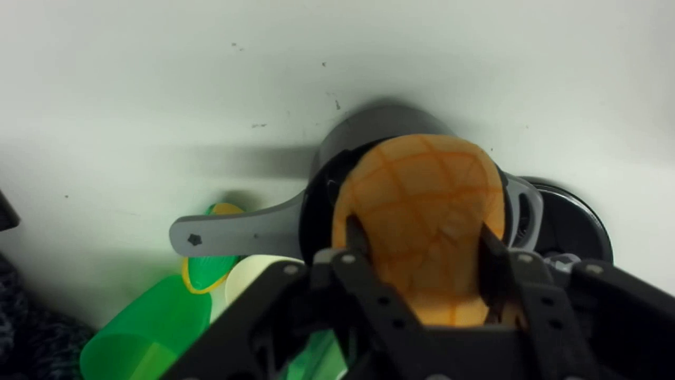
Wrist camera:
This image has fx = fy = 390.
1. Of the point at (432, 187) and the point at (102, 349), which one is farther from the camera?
The point at (102, 349).
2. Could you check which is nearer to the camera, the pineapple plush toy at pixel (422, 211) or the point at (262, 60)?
The pineapple plush toy at pixel (422, 211).
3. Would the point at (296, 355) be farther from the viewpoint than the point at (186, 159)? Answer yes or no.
No.
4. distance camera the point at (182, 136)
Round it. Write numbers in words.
Twenty-eight centimetres.
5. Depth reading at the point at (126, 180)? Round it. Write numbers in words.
Thirty centimetres.
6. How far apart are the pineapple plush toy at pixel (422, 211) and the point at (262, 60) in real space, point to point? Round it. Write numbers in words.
Seventeen centimetres.
